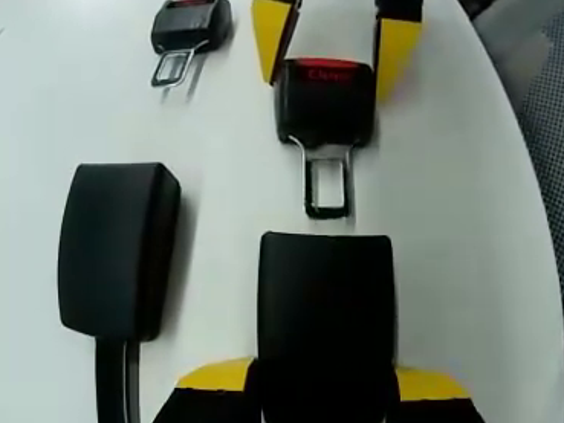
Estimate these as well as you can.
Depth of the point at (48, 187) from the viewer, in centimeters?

16.3 cm.

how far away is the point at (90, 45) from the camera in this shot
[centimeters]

Roughly 21.4 cm.

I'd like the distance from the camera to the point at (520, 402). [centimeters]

The depth is 11.5 cm.

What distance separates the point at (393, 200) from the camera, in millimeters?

Close to 158 mm.

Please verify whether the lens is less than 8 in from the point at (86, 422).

yes

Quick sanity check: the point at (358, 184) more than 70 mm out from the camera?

yes

